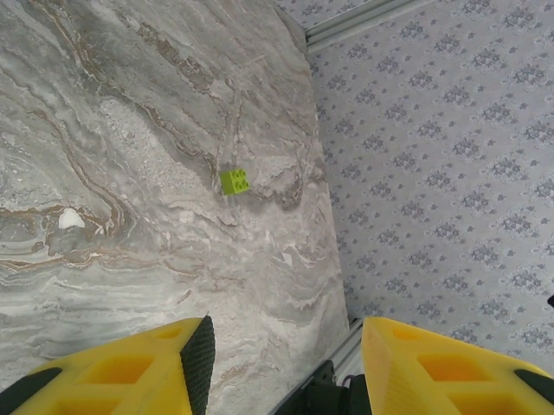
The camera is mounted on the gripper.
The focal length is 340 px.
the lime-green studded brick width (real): 34 millimetres.
